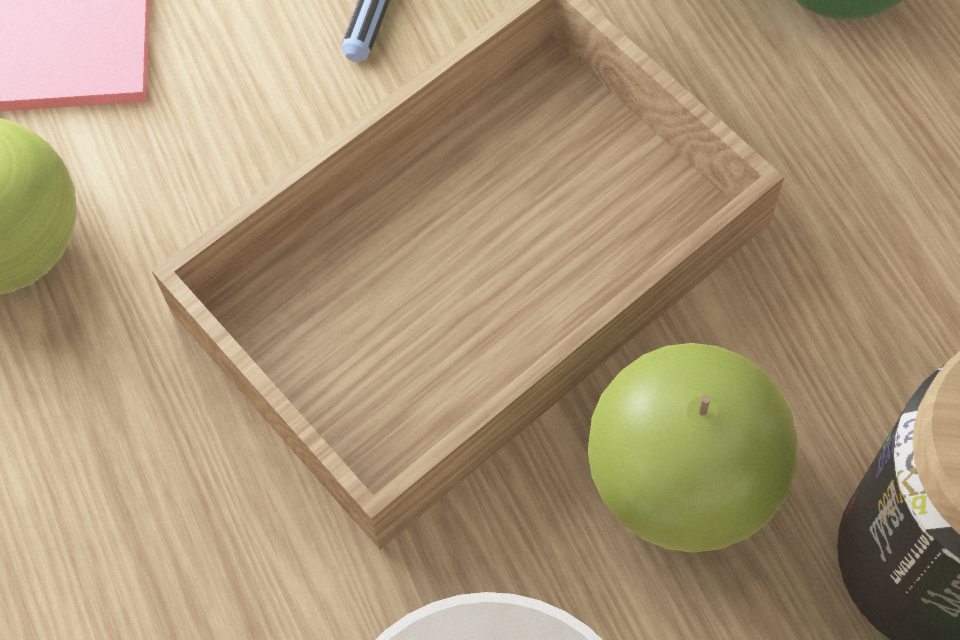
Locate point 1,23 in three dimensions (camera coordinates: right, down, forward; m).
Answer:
(-0.183, -0.113, 0.597)

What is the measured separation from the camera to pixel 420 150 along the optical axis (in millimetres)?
573

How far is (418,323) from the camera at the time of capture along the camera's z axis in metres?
0.543

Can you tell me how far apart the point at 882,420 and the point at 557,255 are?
12.5cm

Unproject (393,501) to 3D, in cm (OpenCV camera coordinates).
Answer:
(-2.7, 5.6, 48.5)

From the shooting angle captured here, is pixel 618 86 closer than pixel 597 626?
No

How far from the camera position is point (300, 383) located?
1.753ft

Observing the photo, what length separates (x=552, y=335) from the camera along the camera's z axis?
0.540 m

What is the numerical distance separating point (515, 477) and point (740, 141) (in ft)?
0.455

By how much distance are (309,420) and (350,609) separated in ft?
0.218

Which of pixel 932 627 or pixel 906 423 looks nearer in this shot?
pixel 906 423

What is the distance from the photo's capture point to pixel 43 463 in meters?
0.527

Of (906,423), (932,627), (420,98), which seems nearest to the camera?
(906,423)

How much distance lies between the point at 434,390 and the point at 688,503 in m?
0.108

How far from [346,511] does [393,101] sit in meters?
0.144

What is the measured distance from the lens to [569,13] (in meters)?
0.567

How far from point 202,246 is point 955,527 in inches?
10.19

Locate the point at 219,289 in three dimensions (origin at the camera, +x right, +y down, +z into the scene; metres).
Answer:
(-0.092, -0.011, 0.550)

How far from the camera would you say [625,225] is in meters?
0.557

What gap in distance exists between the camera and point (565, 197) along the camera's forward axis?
0.563 meters

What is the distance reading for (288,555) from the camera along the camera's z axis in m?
0.512

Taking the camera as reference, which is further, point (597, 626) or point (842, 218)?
point (842, 218)

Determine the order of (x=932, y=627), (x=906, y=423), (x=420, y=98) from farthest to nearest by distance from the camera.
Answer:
(x=420, y=98) > (x=932, y=627) > (x=906, y=423)
